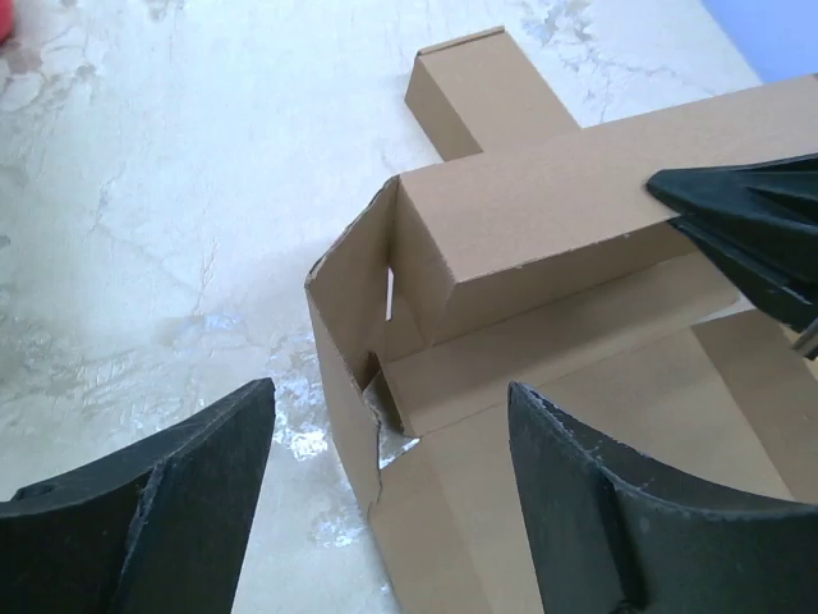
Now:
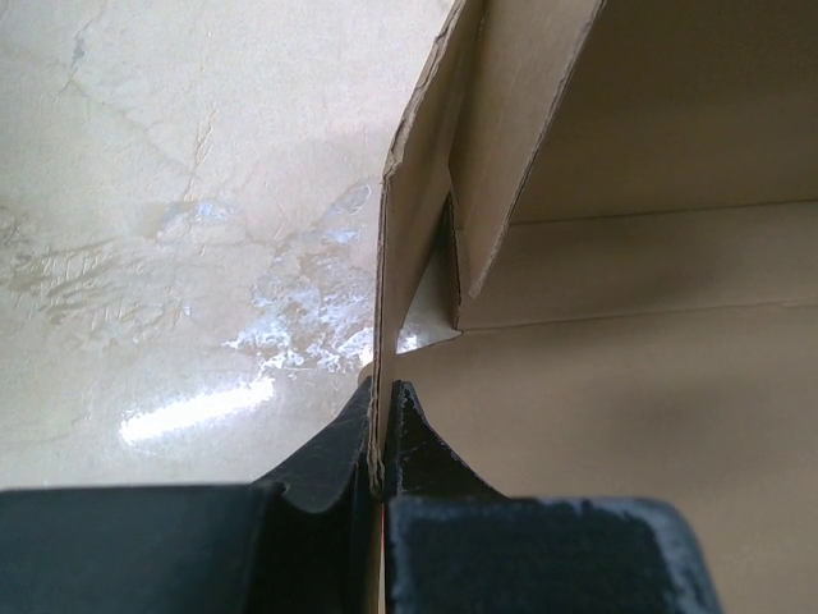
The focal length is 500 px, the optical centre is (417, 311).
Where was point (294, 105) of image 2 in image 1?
[279, 238]
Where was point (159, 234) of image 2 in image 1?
[175, 342]
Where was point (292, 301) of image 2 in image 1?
[286, 389]
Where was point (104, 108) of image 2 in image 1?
[125, 244]
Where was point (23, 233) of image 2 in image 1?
[58, 347]
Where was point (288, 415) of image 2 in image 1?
[288, 479]
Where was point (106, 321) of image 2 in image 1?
[133, 415]
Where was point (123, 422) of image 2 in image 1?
hidden
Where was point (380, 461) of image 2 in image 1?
on the gripper
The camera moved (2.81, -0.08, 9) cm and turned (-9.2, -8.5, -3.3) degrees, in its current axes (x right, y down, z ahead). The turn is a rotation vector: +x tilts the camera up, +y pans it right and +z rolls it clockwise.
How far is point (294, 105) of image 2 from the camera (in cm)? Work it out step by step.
In image 1: (279, 238)
Lens distortion: small
Without the rotation = (279, 238) rotated by (9.2, 8.5, 3.3) degrees = (359, 151)
Shift in x = 359 - 294 = 65 px
Pixels from centre = 359 - 417 = -58 px
Depth = (focal length * move right - pixels from centre * move ahead) / shift = (500 * 2.81 - (-58) * 9) / 65 = (1405 - (-522)) / 65 = 1927 / 65 = 29.6 cm
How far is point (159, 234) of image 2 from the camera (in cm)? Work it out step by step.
In image 1: (175, 342)
Lens distortion: small
Without the rotation = (175, 342) rotated by (9.2, 8.5, 3.3) degrees = (261, 251)
Shift in x = 261 - 159 = 102 px
Pixels from centre = 261 - 417 = -156 px
Depth = (focal length * move right - pixels from centre * move ahead) / shift = (500 * 2.81 - (-156) * 9) / 102 = (1405 - (-1404)) / 102 = 2809 / 102 = 27.5 cm
